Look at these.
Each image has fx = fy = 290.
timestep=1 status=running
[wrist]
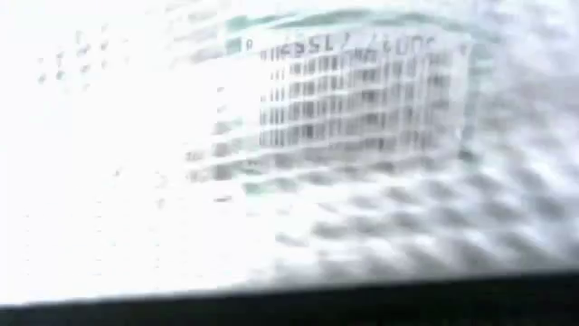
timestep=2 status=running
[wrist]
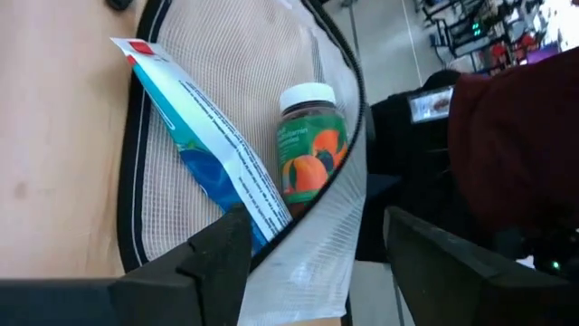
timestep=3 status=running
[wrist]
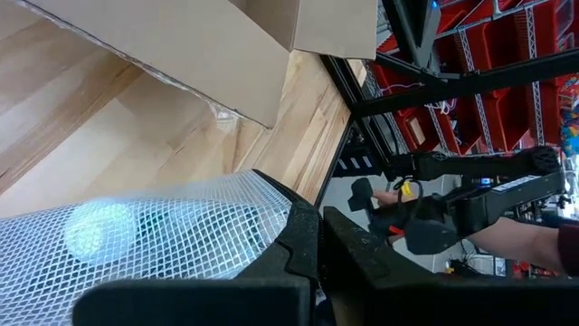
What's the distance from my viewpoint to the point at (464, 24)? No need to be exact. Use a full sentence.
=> The distance between the camera and the point at (464, 24) comes out to 77 inches.
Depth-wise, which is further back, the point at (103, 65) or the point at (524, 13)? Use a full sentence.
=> Of the two, the point at (103, 65) and the point at (524, 13), the farther is the point at (524, 13).
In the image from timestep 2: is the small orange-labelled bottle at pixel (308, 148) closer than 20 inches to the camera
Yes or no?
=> Yes.
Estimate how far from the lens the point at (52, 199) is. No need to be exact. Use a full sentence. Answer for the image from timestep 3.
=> The distance between the lens and the point at (52, 199) is 11 inches.
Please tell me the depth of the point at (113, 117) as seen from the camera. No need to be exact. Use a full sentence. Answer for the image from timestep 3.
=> The point at (113, 117) has a depth from the camera of 13 inches.
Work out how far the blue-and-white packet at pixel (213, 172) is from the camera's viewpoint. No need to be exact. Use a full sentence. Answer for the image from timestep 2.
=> The blue-and-white packet at pixel (213, 172) has a depth from the camera of 8 inches.
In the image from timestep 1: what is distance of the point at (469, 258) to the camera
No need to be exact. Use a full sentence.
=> The camera sees the point at (469, 258) at a depth of 2 inches.
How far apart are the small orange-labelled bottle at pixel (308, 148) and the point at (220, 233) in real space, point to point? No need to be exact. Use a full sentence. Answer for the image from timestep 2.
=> The actual distance between the small orange-labelled bottle at pixel (308, 148) and the point at (220, 233) is close to 7 inches.
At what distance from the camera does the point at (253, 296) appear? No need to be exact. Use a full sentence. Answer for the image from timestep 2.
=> Seen from the camera, the point at (253, 296) lies at a depth of 8 inches.
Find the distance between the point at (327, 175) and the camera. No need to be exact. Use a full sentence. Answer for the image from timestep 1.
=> The z-distance from the camera to the point at (327, 175) is 2 inches.
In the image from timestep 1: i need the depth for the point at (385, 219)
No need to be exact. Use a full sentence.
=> Along the camera's viewing axis, the point at (385, 219) is 2 inches out.
